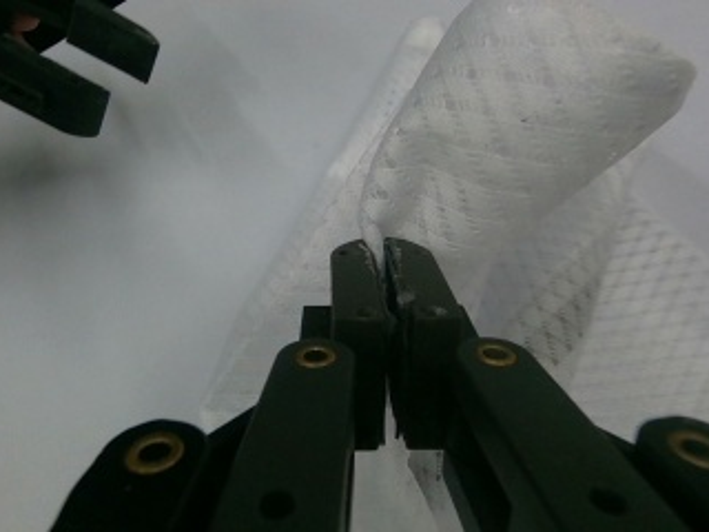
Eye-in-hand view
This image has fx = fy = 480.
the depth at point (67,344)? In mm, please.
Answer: 234 mm.
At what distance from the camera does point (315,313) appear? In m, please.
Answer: 0.097 m.
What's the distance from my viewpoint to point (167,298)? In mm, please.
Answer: 230 mm.
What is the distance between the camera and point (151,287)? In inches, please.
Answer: 9.3 in.
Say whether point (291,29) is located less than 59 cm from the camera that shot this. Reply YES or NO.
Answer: YES.
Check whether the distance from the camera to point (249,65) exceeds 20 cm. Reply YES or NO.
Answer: YES.
